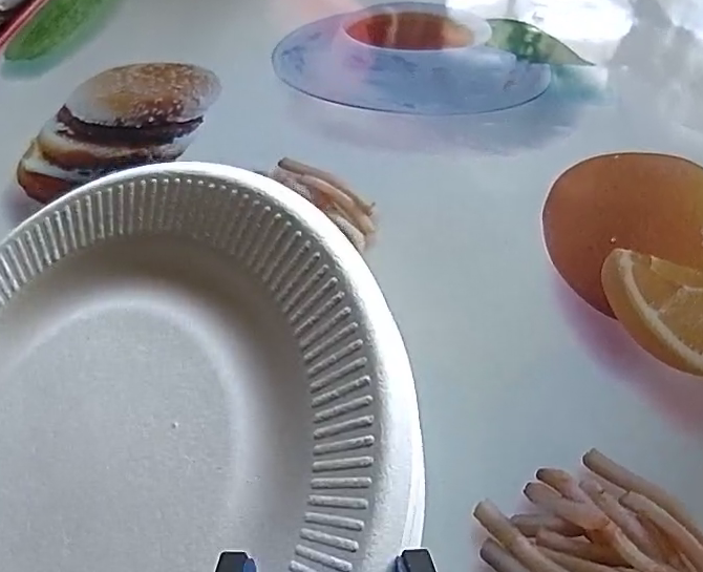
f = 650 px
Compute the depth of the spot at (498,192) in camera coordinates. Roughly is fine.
19 centimetres
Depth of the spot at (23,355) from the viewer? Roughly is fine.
18 centimetres
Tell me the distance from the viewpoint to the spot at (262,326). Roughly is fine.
16 centimetres
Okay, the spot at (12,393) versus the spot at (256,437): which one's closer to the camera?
The spot at (256,437)
